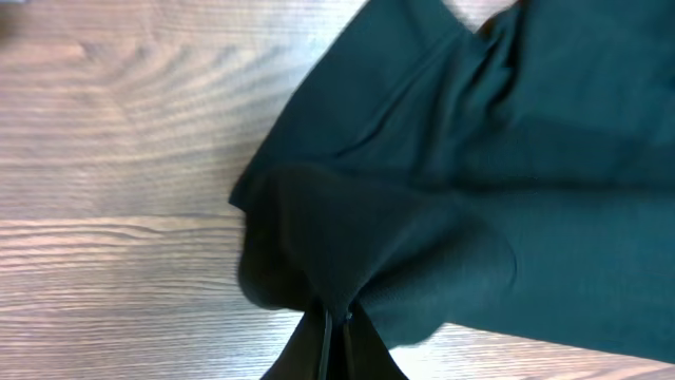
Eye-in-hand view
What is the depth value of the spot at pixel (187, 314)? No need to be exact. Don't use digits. two hundred sixty-nine millimetres
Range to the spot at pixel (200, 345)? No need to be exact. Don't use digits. two hundred seventy-four millimetres
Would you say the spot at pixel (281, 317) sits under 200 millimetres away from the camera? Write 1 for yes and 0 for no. 0
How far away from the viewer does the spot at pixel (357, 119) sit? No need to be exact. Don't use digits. two hundred fifty-nine millimetres
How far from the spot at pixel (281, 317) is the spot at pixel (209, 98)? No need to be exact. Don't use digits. one hundred seventy-eight millimetres
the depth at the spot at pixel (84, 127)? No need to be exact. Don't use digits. two hundred forty-two millimetres
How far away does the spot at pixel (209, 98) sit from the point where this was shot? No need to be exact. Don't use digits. two hundred forty-eight millimetres
